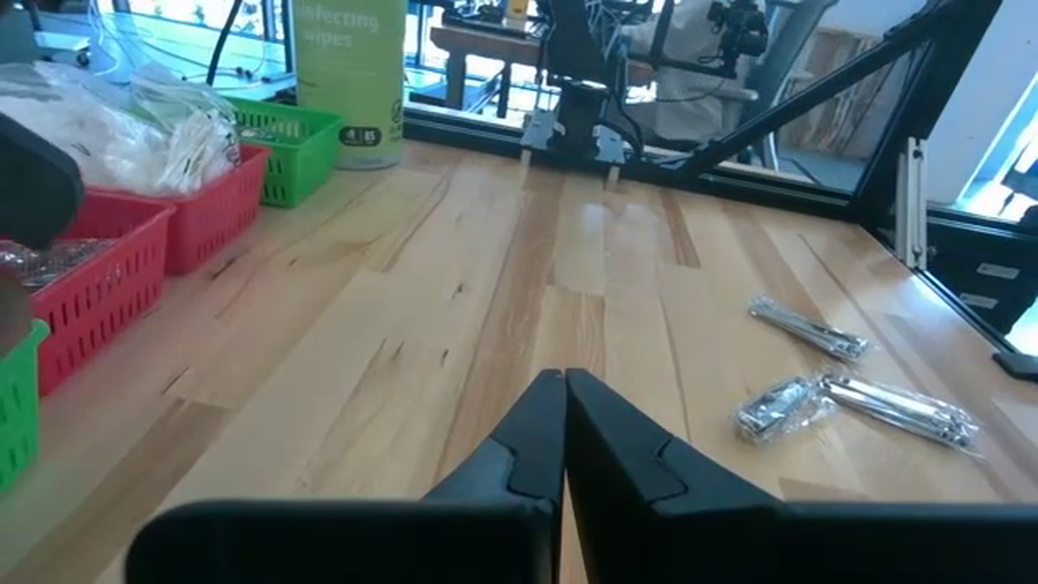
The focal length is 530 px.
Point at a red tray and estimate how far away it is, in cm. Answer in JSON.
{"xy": [106, 292], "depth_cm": 24.8}
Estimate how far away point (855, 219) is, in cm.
63.2
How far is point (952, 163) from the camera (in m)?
3.47
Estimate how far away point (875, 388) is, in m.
0.33
